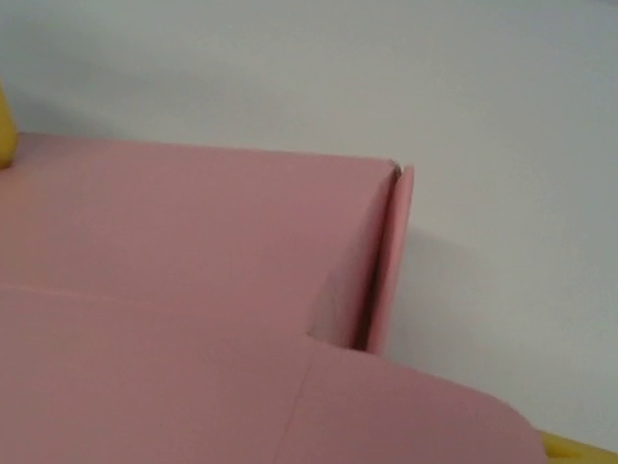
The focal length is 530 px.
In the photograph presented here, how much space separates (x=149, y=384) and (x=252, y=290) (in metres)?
0.064

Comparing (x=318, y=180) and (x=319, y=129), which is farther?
(x=319, y=129)

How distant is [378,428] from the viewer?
0.064 m

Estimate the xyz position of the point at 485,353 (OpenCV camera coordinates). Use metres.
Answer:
(0.066, 0.046, 0.193)

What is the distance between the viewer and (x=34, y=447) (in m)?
0.061

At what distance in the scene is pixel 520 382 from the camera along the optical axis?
185mm

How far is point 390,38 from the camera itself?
365mm

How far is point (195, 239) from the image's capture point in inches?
5.95

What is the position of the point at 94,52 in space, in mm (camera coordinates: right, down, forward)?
(-129, -108, 322)

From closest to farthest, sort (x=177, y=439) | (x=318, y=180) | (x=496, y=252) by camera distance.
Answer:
(x=177, y=439) → (x=318, y=180) → (x=496, y=252)

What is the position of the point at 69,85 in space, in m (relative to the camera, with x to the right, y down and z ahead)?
(-0.133, -0.082, 0.297)

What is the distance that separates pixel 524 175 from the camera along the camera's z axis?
0.270 m

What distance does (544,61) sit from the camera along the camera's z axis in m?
0.361

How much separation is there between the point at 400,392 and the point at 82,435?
4.0cm

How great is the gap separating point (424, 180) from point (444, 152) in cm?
2.8

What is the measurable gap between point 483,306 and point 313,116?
14.4 cm

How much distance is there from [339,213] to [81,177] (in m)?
0.090

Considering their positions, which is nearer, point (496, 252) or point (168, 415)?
point (168, 415)

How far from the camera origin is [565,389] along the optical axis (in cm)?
18.4

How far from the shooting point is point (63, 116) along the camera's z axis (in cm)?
27.7

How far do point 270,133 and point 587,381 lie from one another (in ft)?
0.614

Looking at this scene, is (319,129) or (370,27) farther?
(370,27)

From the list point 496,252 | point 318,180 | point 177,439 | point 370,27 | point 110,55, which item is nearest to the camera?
point 177,439
